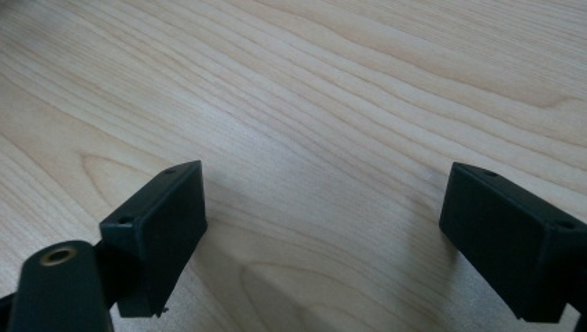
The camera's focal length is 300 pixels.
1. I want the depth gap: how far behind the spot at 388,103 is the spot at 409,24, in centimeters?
2.3
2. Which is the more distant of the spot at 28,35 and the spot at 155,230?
spot at 28,35
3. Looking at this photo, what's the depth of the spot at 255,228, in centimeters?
10.2
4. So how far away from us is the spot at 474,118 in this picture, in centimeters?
12.2
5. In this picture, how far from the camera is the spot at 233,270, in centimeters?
9.5
